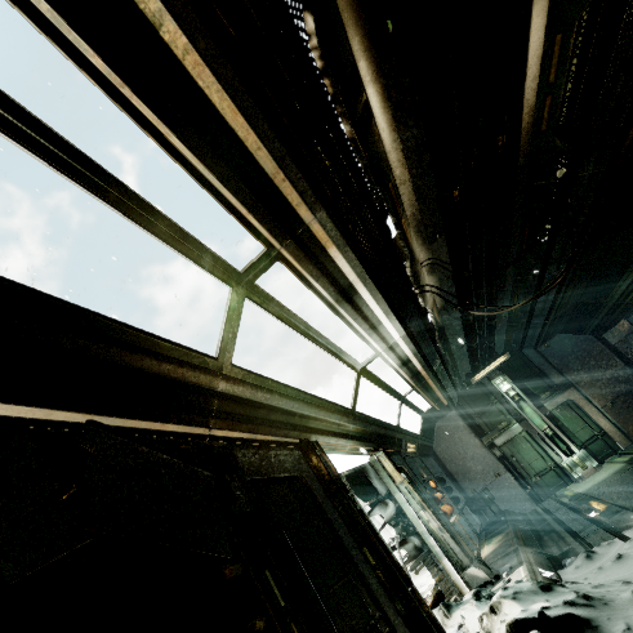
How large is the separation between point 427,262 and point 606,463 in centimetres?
1158

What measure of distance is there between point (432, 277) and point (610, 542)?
4.98 meters

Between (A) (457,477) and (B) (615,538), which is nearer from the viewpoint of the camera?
(B) (615,538)

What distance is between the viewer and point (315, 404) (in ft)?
16.3

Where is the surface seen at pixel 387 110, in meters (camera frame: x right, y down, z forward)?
(0.62, -1.83, 3.86)

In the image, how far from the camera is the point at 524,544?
27.2 feet

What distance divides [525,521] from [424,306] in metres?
8.73

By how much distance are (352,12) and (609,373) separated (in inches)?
613

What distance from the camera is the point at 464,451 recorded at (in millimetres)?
15307

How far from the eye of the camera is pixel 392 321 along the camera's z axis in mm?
5842

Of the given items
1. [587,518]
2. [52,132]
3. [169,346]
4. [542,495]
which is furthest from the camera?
[542,495]

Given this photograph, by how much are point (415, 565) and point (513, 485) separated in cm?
933

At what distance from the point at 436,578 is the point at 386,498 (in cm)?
149

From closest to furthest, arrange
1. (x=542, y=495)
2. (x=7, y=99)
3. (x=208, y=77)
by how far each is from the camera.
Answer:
1. (x=7, y=99)
2. (x=208, y=77)
3. (x=542, y=495)

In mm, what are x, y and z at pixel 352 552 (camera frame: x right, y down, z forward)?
(336, 2243, 3804)

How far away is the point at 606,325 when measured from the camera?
13.9 metres

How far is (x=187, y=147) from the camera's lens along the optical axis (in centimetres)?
229

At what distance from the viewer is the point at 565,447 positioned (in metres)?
13.9

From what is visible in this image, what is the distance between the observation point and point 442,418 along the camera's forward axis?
52.3 ft

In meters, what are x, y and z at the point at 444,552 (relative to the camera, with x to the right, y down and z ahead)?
(2.21, 4.14, 7.12)

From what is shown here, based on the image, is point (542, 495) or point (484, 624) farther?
point (542, 495)

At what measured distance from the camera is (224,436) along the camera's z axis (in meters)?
3.25

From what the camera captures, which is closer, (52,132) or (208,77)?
(52,132)
